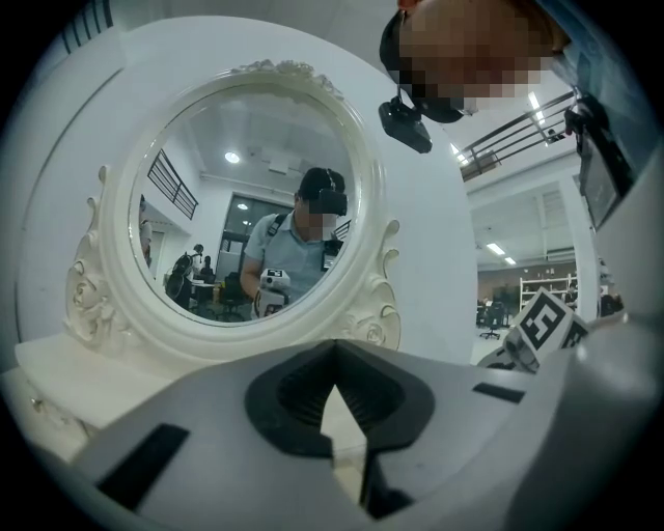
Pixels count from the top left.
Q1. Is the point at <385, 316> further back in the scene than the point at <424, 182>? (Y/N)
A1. N

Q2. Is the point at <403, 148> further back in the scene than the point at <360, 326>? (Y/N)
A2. Y

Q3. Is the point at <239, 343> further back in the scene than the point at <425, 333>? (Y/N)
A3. N

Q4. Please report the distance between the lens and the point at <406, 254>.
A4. about 32.8 centimetres

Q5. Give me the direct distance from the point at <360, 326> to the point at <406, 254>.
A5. about 18.9 centimetres

